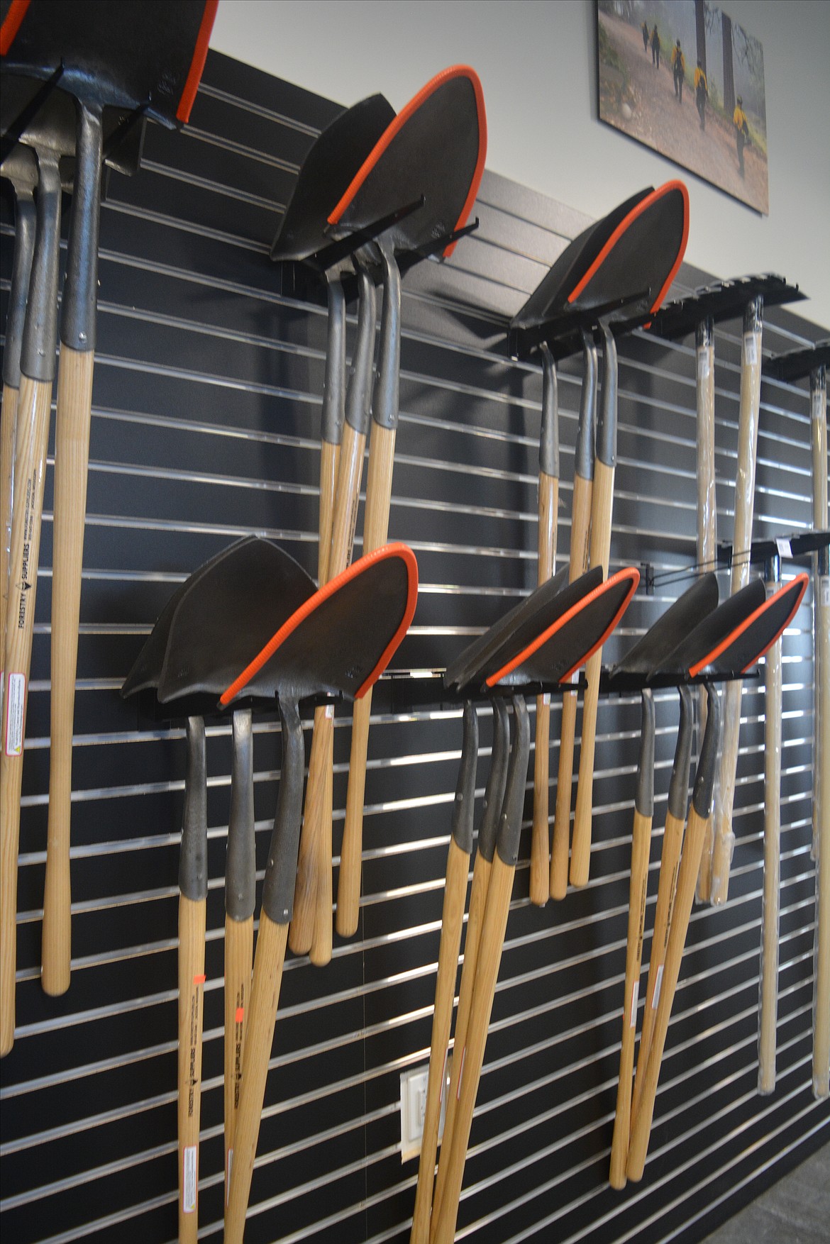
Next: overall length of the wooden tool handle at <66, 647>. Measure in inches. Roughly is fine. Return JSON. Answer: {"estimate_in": 28}
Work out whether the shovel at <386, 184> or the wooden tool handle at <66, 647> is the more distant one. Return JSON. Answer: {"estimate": "shovel"}
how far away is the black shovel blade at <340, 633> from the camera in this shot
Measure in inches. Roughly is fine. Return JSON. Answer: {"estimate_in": 44}
